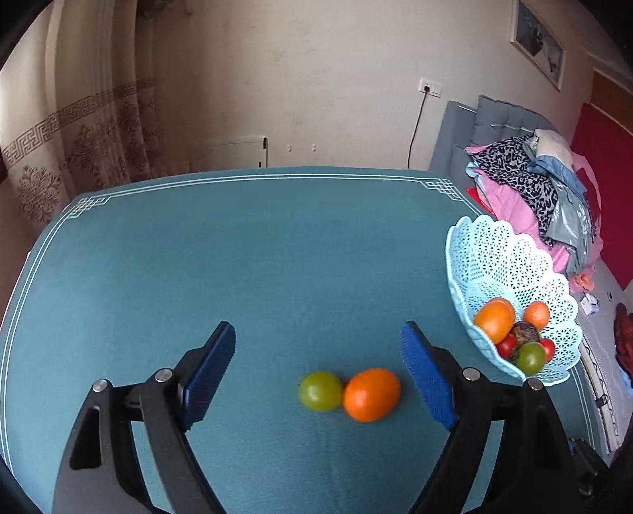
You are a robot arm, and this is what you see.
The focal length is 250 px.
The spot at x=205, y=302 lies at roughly 20.3 cm from the camera.
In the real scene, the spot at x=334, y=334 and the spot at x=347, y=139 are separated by 136.0 cm, point to point.
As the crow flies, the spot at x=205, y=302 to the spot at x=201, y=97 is 121.7 cm.
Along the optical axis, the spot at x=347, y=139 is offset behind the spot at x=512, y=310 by 113.8 cm.
